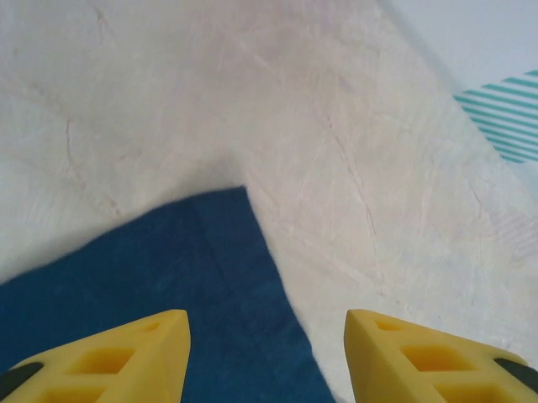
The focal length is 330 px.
The horizontal offset in the image from the tool tip to the navy cloth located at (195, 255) is 3 centimeters to the left.
